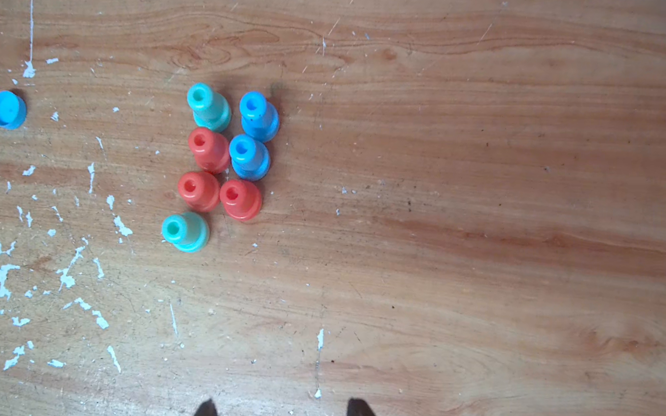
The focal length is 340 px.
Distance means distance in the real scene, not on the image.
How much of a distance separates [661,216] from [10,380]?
458mm

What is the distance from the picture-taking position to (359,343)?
0.226 meters

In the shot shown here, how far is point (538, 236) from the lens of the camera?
9.50 inches

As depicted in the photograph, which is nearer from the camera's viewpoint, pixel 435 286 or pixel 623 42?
pixel 435 286

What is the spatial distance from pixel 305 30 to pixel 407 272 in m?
0.177

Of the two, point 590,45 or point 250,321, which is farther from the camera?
point 590,45

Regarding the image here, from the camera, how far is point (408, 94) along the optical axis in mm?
251

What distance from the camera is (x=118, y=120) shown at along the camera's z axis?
240 millimetres

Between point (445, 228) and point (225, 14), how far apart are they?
216 mm

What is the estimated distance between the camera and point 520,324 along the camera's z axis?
0.233 metres

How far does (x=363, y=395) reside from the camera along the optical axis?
0.729 ft

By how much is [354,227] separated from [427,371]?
0.327ft

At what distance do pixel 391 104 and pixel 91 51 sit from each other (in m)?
0.233

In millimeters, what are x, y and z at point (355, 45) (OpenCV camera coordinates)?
(14, -109, 254)

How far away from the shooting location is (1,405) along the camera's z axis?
0.680ft

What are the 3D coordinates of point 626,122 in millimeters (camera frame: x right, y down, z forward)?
(188, -50, 254)

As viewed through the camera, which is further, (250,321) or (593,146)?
(593,146)

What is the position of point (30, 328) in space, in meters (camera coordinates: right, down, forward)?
(-0.225, 0.083, 0.216)

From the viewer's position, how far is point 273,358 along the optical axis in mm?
222

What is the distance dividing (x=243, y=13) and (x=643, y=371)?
13.62 inches

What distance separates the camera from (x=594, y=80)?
25.7cm
